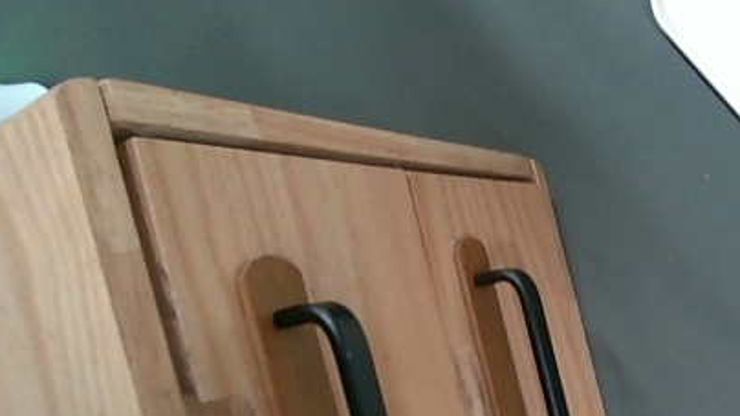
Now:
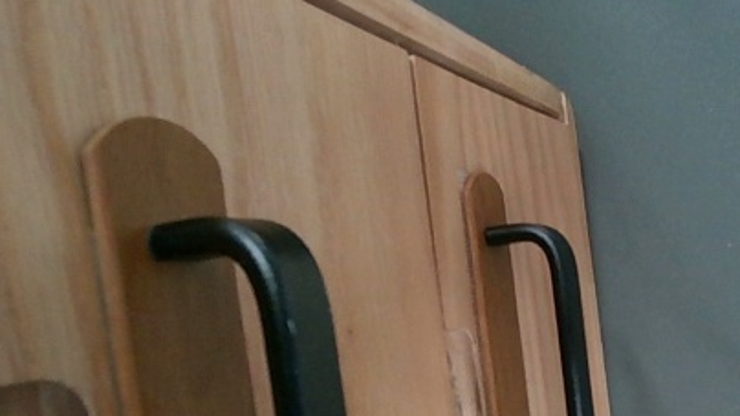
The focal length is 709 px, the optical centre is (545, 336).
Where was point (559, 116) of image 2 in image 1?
[530, 178]
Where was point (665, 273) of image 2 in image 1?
[627, 286]
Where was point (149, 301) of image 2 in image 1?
[276, 351]
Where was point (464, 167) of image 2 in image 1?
[454, 237]
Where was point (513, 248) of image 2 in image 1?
[497, 286]
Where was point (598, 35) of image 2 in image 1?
[553, 112]
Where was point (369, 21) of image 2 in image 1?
[376, 157]
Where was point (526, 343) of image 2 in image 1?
[516, 351]
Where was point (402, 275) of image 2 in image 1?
[416, 317]
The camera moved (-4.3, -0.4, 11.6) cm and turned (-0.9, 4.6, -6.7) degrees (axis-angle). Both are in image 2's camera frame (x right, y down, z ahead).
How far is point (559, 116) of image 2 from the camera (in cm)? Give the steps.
In image 1: (530, 178)
Lens distortion: small
Corrected for the turn = (530, 178) rotated by (0.9, -4.6, 6.7) degrees = (492, 162)
Parallax in x = 492 - 559 = -67 px
Pixels from centre = 492 - 545 = -53 px
Depth = (focal length * move right - pixels from centre * move ahead) / parallax = (709 * (-4.3) - (-53) * 11.6) / (-67) = (-3048.7 - (-614.8)) / (-67) = -2433.9 / (-67) = 36.3 cm
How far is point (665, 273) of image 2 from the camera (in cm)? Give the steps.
In image 1: (627, 286)
Lens distortion: small
Corrected for the turn = (627, 286) rotated by (0.9, -4.6, 6.7) degrees = (576, 282)
Parallax in x = 576 - 665 = -89 px
Pixels from centre = 576 - 545 = 31 px
Depth = (focal length * move right - pixels from centre * move ahead) / parallax = (709 * (-4.3) - 31 * 11.6) / (-89) = (-3048.7 - 359.6) / (-89) = -3408.3 / (-89) = 38.3 cm
